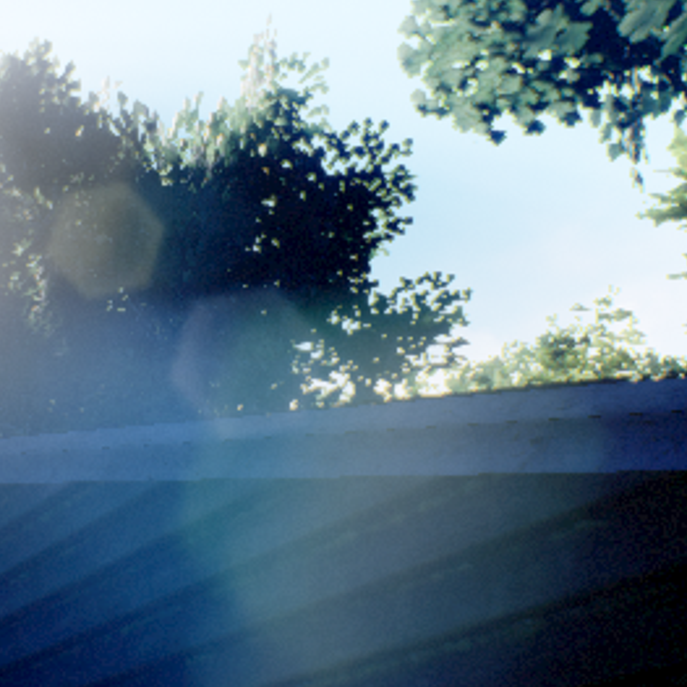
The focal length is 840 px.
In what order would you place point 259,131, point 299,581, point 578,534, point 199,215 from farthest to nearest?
point 259,131
point 199,215
point 299,581
point 578,534

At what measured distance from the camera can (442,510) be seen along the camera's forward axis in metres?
2.96

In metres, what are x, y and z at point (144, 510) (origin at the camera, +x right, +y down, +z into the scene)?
(-0.93, 0.78, 3.80)

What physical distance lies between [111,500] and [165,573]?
0.48 meters

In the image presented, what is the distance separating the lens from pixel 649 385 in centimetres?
201

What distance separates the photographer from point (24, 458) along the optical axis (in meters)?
3.52

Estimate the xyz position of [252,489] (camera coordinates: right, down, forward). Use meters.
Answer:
(-0.39, 0.60, 3.44)

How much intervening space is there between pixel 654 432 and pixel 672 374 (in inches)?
6.6

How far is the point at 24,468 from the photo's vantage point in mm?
3511

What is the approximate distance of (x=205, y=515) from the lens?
11.8ft

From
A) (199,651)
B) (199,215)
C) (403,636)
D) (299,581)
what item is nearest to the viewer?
(403,636)

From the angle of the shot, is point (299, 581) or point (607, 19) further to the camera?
point (607, 19)

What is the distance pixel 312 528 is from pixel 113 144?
1866cm

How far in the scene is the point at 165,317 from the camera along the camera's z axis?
24367 mm

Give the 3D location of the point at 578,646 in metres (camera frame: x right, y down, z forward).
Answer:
(0.64, 0.88, 2.70)

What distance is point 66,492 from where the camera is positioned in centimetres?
415

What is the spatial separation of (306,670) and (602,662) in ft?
3.57

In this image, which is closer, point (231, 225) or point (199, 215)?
point (199, 215)

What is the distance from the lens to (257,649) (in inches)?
133

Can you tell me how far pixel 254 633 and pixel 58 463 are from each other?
3.42 feet

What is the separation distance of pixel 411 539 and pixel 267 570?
0.67 m

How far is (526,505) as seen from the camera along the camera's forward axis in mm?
2800

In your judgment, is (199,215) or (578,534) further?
(199,215)
